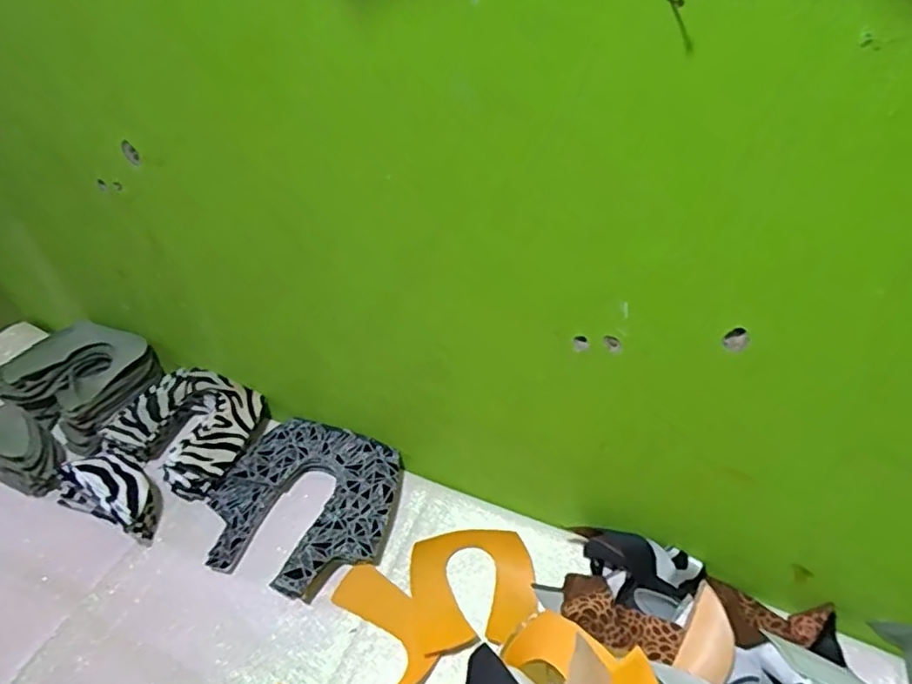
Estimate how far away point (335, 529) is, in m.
0.655
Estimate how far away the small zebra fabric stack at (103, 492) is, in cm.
67.6
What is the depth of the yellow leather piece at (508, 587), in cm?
60.7
